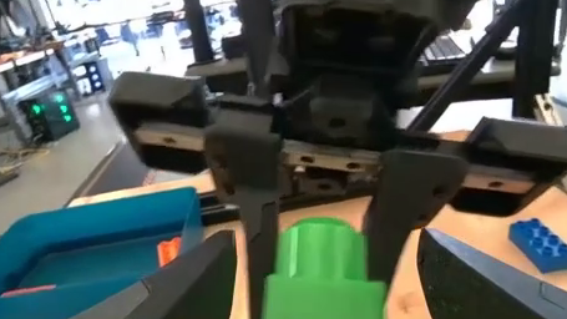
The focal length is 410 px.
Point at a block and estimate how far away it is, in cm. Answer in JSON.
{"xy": [543, 248], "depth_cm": 39.5}
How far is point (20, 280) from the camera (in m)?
0.518
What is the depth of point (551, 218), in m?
0.469
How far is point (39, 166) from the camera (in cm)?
360.9
